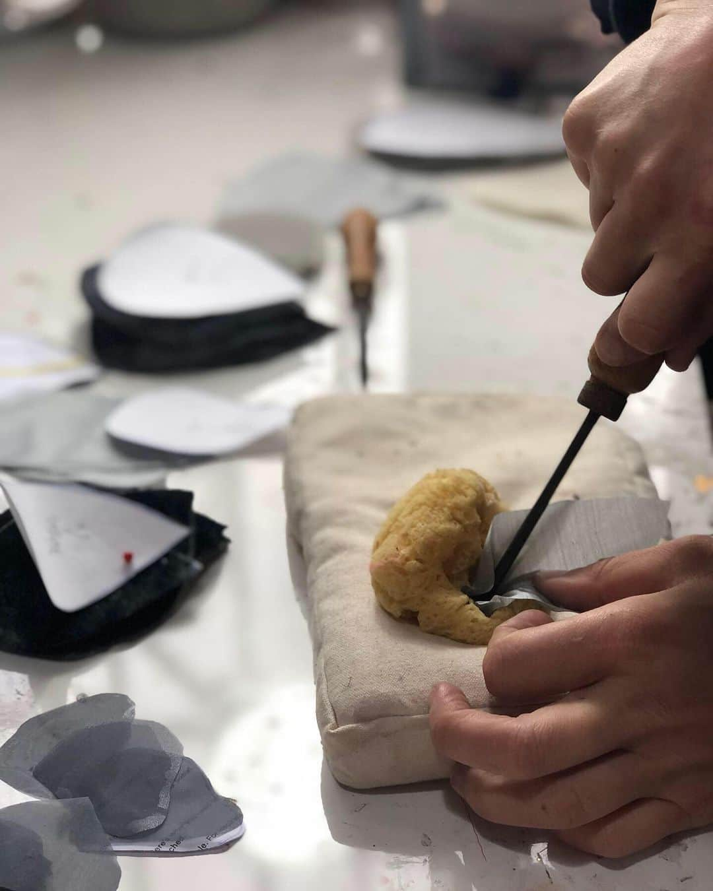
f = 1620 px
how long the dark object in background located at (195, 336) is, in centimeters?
8.7

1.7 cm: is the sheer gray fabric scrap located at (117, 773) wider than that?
Yes.

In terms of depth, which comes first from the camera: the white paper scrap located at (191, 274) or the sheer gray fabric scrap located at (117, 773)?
sheer gray fabric scrap

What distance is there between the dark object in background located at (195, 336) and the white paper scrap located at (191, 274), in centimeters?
3.9

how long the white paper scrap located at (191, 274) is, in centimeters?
7.7

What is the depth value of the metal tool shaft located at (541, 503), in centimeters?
44.6

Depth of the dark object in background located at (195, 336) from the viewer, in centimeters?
58.8

